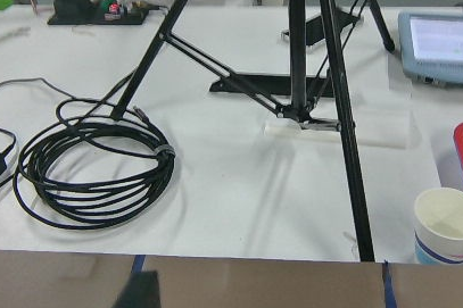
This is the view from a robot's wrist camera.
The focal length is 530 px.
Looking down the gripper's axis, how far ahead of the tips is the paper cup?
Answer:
approximately 36.7 centimeters
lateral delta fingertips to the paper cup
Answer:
right by 16.1 centimeters
